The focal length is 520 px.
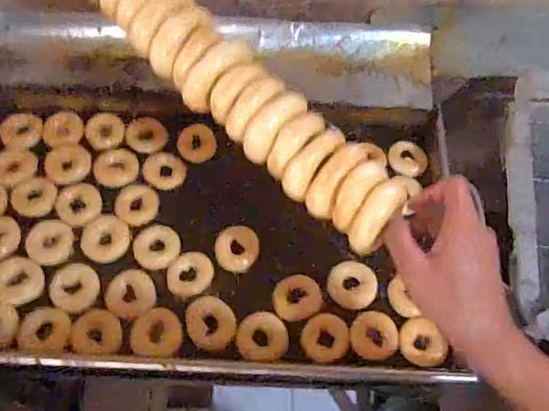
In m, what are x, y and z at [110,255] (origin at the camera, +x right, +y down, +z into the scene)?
(-0.264, 0.080, 0.860)

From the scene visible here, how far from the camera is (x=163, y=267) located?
0.853 m

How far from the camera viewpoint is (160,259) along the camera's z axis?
0.860 m

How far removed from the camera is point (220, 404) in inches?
58.72

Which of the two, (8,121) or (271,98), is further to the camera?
(8,121)

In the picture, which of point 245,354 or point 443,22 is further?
point 443,22

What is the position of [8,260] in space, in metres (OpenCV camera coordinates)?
(-0.419, 0.085, 0.846)

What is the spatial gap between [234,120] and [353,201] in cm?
13.5

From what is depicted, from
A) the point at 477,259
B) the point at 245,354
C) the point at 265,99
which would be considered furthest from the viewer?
the point at 477,259

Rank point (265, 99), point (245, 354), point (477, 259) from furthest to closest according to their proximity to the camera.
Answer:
point (477, 259)
point (245, 354)
point (265, 99)

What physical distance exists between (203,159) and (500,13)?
1.978 ft

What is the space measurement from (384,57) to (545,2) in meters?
0.300

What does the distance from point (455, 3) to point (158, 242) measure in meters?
0.664

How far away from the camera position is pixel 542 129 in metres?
0.982

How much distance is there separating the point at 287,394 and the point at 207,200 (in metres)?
0.826

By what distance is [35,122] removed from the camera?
97.4 centimetres

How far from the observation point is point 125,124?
0.973 meters

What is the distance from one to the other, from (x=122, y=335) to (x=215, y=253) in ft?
0.606

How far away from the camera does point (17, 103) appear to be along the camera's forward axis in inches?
37.88

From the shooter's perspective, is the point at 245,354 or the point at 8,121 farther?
the point at 8,121

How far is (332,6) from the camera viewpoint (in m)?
0.901

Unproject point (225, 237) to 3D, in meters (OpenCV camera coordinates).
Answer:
(-0.079, 0.053, 0.863)

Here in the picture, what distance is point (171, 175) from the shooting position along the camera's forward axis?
36.70 inches
